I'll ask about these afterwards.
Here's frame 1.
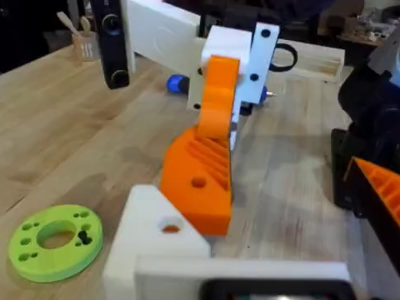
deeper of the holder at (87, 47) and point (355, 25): point (355, 25)
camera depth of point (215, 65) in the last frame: 19.8 centimeters
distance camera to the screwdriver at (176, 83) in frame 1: 62.2 centimeters
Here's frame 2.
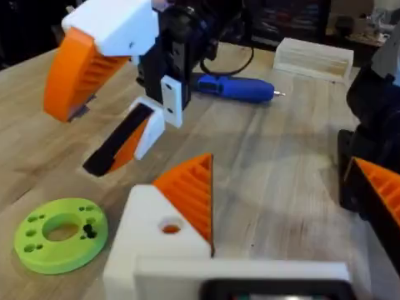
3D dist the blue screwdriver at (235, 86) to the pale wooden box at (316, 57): 28.8 centimeters
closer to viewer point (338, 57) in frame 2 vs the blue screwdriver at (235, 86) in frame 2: the blue screwdriver at (235, 86) in frame 2
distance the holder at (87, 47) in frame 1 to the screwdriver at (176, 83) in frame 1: 27.9 centimeters
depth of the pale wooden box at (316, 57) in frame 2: 75.1 centimeters
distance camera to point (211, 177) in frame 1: 15.1 centimeters
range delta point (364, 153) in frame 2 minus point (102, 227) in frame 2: 9.5 centimeters
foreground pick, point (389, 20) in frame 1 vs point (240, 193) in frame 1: point (240, 193) in frame 1
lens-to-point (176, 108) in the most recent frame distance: 31.1 centimeters
